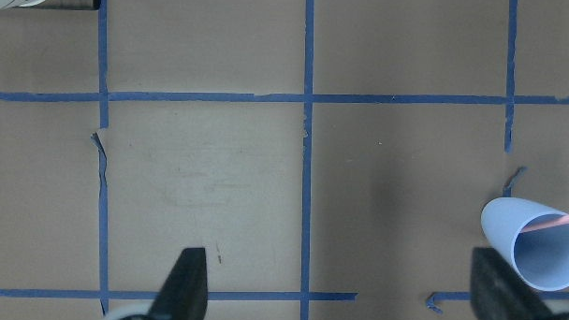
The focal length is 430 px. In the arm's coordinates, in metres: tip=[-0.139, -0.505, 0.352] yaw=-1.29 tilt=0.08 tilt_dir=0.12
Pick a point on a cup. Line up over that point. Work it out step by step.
Cup: at (539, 240)
Going straight down, the gripper lands at: (309, 141)
Error right in the image ~ 0.254 m
Error up in the image ~ -0.111 m
Image right, in the arm's axes = (cos(yaw), sin(yaw)) = (cos(-1.29), sin(-1.29)) = (0.277, -0.961)
Image up, in the arm's axes = (-sin(yaw), cos(yaw)) = (0.961, 0.277)
Move = error right * image right + error up * image up = 0.254 * (0.277, -0.961) + (-0.111) * (0.961, 0.277) = (-0.036, -0.275) m
Goal = tip + move = (-0.139, -0.505) + (-0.036, -0.275) = (-0.175, -0.780) m
Length of the move = sqrt((-0.036)**2 + (-0.275)**2) = 0.277 m
Lined up before moving (within 0.02 m)? 0.277 >= 0.02, so no
